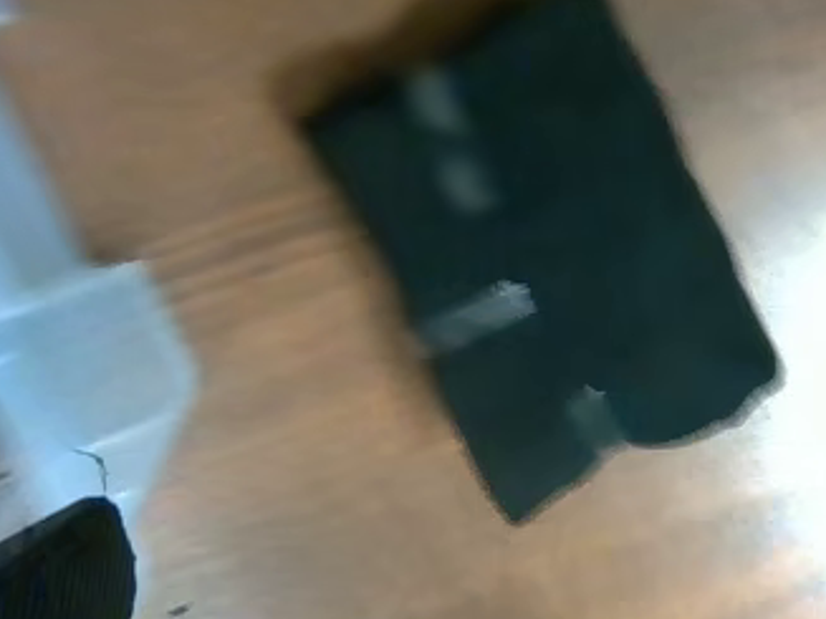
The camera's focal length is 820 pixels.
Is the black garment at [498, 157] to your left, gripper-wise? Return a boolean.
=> true
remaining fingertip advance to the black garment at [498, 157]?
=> around 0.214 m
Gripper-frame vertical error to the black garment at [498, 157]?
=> down 0.025 m
